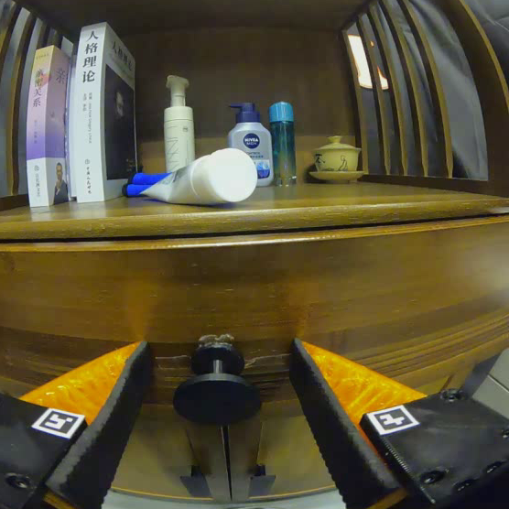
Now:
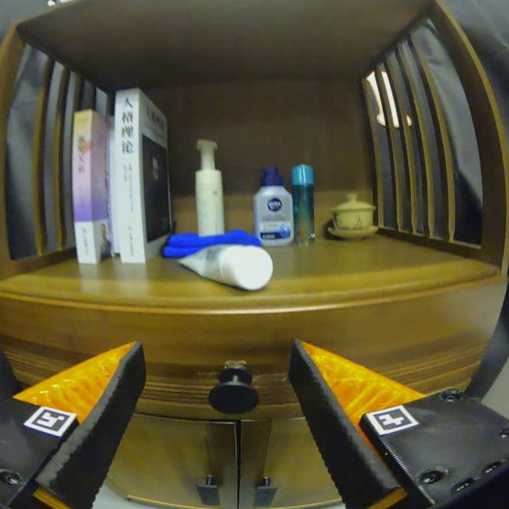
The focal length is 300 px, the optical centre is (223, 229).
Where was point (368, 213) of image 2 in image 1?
[354, 154]
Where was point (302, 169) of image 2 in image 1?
[282, 107]
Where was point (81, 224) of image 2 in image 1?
[33, 162]
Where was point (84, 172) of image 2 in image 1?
[40, 106]
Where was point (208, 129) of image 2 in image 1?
[179, 71]
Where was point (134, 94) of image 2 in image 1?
[100, 27]
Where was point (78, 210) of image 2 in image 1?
[30, 146]
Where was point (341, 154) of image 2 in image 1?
[321, 100]
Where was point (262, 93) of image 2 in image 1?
[237, 39]
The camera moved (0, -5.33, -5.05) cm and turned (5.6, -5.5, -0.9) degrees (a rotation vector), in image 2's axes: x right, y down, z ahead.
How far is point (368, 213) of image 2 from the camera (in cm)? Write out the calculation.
Same point in image 1: (354, 154)
Lens distortion: too large to triangulate
Depth by eye ~ 45.0 cm
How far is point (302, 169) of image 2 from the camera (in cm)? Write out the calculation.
Same point in image 1: (282, 107)
Lens distortion: too large to triangulate
Depth by eye ~ 45.2 cm
